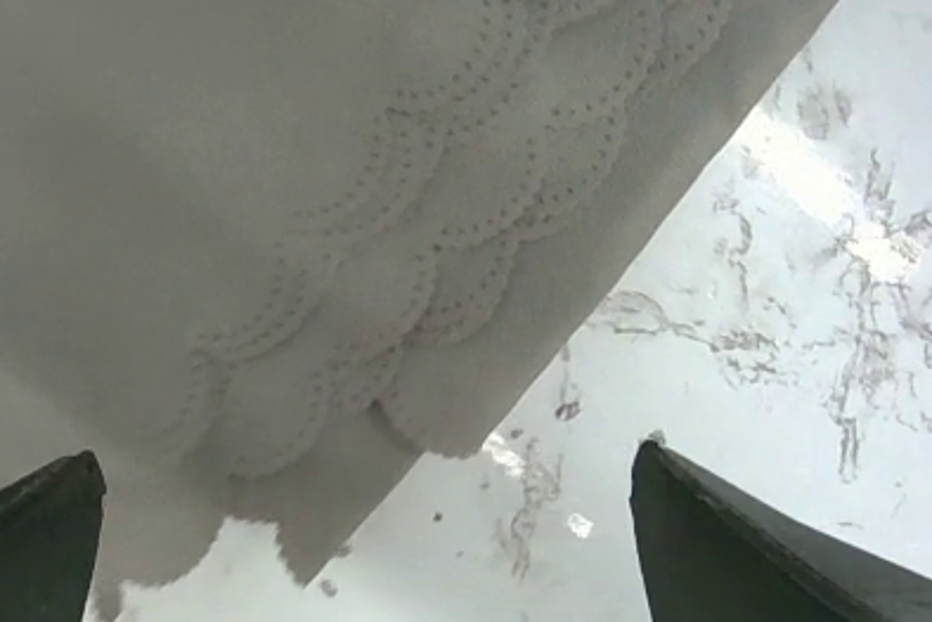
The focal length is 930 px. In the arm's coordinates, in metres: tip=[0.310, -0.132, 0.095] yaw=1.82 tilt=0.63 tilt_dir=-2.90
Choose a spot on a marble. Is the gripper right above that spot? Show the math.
Marble: pixel (866, 327)
Spot straight below the gripper: (365, 359)
Error right in the image ≈ 0.130 m
Error up in the image ≈ 0.003 m
Image right, in the arm's axes = (cos(yaw), sin(yaw)) = (cos(1.82), sin(1.82)) = (-0.247, 0.969)
Image up, in the arm's axes = (-sin(yaw), cos(yaw)) = (-0.969, -0.247)
Move = error right × image right + error up × image up = 0.130 × (-0.247, 0.969) + 0.003 × (-0.969, -0.247) = (-0.035, 0.125) m
Target = tip + move = (0.310, -0.132) + (-0.035, 0.125) = (0.275, -0.007) m
Length of the move = √((-0.035)² + 0.125²) = 0.130 m
Lined up (within 0.02 m)? 0.130 ≥ 0.02, so no
